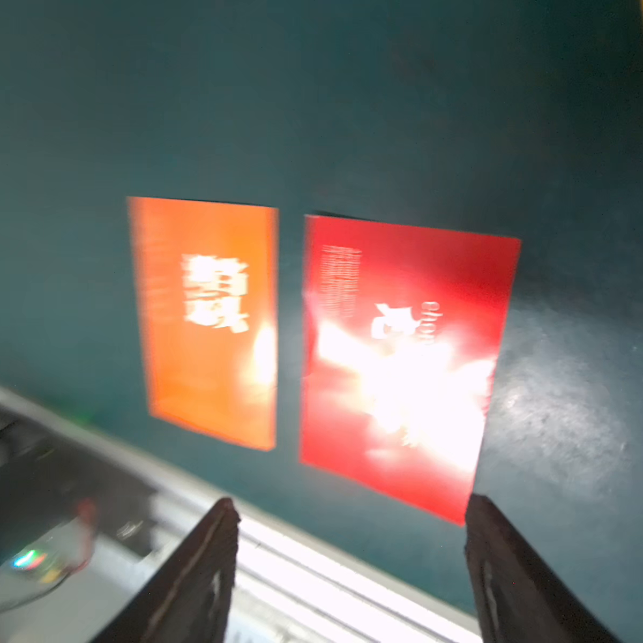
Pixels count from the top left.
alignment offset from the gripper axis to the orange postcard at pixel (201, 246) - Left 9.0 centimeters; up 2.3 centimeters
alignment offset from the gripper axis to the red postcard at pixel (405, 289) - Right 3.2 centimeters; up 1.6 centimeters
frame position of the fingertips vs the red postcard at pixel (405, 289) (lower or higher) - Lower
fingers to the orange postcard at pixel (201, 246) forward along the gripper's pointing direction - 16.0 centimeters
